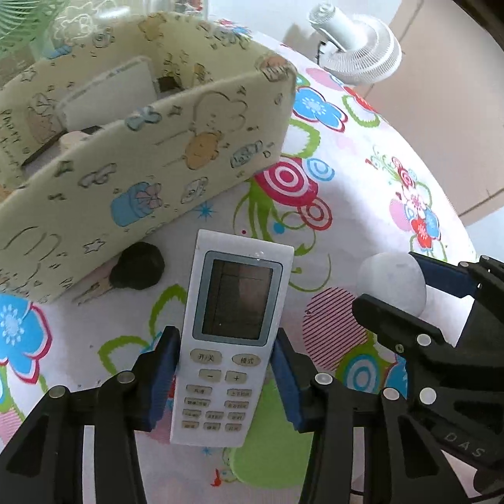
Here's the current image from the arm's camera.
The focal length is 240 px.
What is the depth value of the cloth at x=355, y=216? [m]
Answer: 0.178 meters
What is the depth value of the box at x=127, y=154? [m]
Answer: 0.078 meters
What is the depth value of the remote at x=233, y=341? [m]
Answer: 0.105 meters
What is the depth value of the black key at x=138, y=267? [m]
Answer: 0.150 meters
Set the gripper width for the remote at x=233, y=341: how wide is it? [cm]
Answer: 4.3 centimeters
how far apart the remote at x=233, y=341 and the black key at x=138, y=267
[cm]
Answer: 8.2 centimeters
